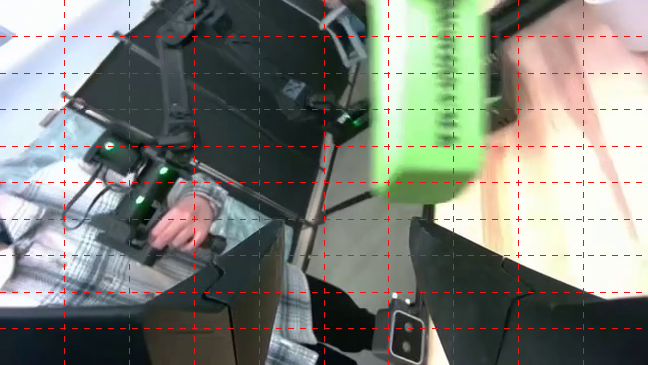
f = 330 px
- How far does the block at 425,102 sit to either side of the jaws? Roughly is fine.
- 10 mm to the right
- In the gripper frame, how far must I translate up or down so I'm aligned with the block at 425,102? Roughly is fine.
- 47 mm up
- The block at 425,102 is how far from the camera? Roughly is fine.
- 64 mm
